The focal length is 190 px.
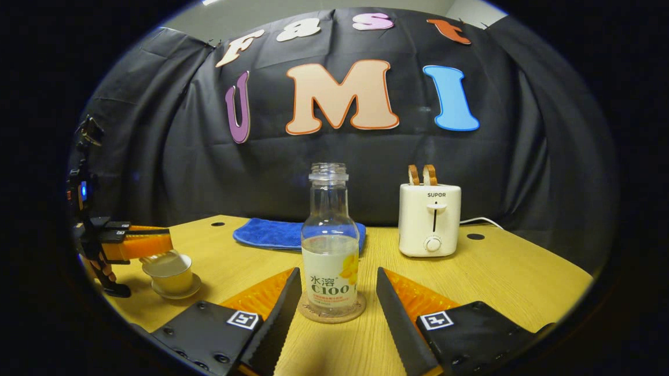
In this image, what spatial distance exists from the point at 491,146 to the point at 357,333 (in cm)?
60.8

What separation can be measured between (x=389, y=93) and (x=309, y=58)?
0.328 metres

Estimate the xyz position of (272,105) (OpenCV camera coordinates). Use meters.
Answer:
(-0.214, -0.317, 0.552)

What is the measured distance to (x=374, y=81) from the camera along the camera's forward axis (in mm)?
464

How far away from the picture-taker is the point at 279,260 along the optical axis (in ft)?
1.065

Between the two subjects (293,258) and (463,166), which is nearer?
(293,258)

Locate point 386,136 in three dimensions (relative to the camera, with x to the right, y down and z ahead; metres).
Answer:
(0.141, -0.161, 0.482)

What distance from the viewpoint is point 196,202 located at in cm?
63.3

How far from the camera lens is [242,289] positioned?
21.0cm

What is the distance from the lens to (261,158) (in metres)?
0.589

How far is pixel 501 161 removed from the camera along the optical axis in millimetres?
394

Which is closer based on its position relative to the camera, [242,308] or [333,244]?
[242,308]

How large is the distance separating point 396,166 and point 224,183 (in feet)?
2.069

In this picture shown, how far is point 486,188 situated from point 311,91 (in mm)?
641

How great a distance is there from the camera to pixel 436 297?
0.086m

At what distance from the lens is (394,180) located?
1.624ft

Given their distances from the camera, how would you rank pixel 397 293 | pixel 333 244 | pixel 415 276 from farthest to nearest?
pixel 415 276 > pixel 333 244 > pixel 397 293

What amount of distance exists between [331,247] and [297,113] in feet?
1.673

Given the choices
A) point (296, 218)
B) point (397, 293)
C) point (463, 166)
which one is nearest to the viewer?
point (397, 293)

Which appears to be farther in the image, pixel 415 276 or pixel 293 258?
pixel 293 258

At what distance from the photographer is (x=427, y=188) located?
11.48 inches

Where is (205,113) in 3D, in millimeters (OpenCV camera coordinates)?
(-557, -362, 594)

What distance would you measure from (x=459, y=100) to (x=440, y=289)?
1.832 ft
